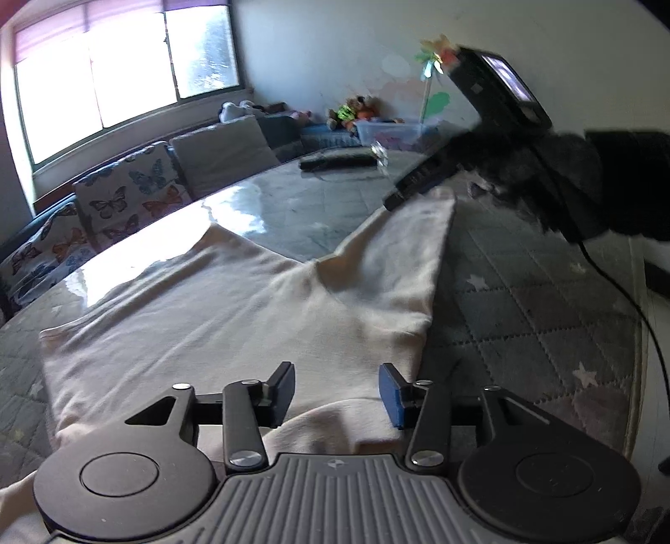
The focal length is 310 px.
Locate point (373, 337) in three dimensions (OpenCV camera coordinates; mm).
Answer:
(23, 28, 199)

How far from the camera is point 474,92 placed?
0.183 metres

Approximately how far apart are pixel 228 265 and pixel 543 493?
338 millimetres

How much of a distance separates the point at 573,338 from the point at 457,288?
10.9cm

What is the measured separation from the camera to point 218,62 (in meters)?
2.164

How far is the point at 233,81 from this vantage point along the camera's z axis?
7.752 feet

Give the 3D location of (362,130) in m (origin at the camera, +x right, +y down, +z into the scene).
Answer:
(0.145, -0.948, 1.619)

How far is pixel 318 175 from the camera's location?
22.31 inches

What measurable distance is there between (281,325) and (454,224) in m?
0.235

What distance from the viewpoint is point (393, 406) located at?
102mm

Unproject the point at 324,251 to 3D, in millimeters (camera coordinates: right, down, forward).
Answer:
(-14, -45, 326)

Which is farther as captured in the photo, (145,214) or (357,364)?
(145,214)

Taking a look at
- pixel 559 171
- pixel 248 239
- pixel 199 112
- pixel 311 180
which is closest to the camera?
pixel 559 171

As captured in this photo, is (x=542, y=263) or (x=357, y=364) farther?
(x=542, y=263)

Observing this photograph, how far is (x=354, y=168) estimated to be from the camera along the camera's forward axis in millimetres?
577

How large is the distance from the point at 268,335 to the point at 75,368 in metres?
0.211

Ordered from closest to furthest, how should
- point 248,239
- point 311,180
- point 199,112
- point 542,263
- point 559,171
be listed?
point 559,171, point 542,263, point 248,239, point 311,180, point 199,112

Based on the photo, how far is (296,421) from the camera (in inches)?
6.07

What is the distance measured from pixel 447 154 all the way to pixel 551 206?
3.93 inches

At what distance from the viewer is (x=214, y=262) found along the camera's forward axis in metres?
0.339

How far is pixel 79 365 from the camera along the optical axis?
0.222m

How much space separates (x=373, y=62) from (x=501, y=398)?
2095 mm

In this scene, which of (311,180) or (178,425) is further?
(311,180)
